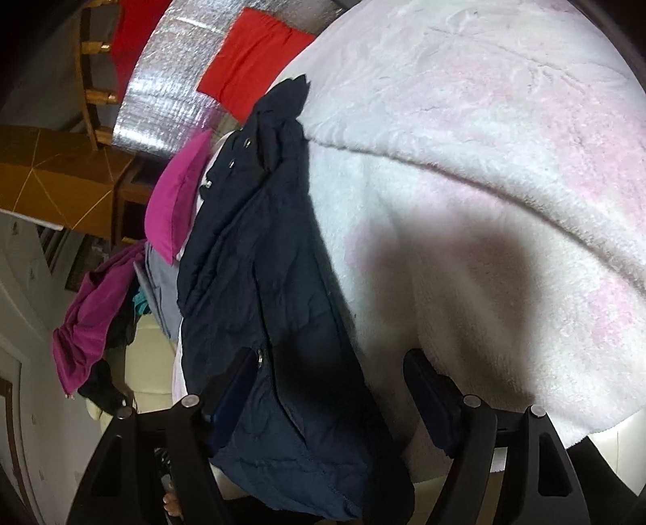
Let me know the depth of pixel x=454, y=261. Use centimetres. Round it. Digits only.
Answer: 10
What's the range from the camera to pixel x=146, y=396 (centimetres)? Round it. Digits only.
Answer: 64
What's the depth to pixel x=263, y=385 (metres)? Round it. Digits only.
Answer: 0.17
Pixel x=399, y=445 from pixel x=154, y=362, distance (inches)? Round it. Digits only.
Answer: 36
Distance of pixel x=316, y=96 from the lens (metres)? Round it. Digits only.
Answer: 0.25
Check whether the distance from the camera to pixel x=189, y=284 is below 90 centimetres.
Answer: Yes
